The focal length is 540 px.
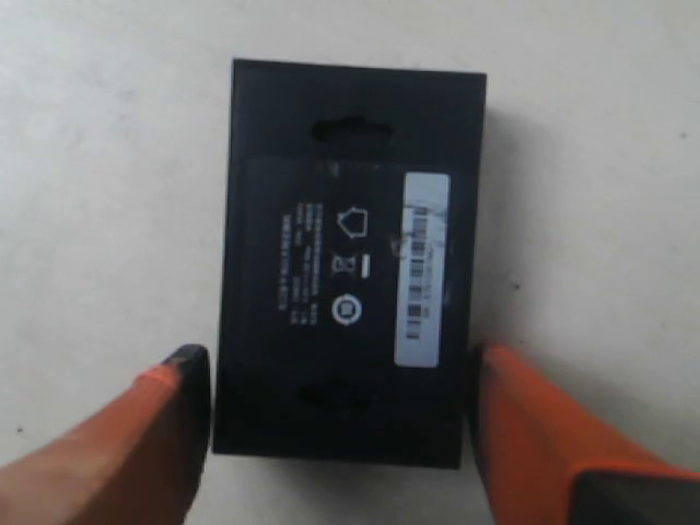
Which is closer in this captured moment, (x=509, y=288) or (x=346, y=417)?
(x=346, y=417)

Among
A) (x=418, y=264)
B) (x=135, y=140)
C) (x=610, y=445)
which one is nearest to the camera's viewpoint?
(x=610, y=445)

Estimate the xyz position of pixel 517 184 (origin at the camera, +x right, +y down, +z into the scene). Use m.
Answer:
(0.042, -0.014, 0.132)

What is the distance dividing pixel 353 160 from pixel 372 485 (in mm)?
82

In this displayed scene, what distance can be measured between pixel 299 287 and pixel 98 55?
3.04 inches

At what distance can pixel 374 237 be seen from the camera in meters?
0.109

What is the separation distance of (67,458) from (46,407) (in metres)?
0.077

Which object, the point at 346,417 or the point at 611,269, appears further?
the point at 611,269

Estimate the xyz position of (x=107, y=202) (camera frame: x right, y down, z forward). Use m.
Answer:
(-0.059, -0.009, 0.133)

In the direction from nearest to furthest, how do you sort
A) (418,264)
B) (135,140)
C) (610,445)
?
(610,445)
(418,264)
(135,140)

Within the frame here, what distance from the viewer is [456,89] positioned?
10.8 cm

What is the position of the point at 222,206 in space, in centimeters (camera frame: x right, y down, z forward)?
(-3.1, -0.8, 13.3)

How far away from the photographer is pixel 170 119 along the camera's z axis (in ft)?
0.434

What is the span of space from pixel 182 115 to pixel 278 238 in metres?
0.046

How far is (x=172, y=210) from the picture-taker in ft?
0.438

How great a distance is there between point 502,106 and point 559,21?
24mm

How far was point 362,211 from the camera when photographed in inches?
4.30

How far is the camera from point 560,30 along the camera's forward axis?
0.131 meters

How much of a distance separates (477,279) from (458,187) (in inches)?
1.31

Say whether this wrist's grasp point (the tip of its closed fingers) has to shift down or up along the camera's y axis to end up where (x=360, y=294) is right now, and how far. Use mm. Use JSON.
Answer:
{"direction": "up", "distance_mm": 21}

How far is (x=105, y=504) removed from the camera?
0.218ft

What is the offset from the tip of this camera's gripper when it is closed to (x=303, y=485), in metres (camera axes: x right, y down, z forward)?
(-0.011, 0.030, 0.016)

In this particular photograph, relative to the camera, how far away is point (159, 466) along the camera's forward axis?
87 mm

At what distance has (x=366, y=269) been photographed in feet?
0.360

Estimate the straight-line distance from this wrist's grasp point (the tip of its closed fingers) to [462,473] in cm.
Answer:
4.2

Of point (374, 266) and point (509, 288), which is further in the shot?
point (509, 288)

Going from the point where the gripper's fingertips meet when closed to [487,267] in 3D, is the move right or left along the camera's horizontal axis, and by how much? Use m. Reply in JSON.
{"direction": "right", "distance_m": 0.035}
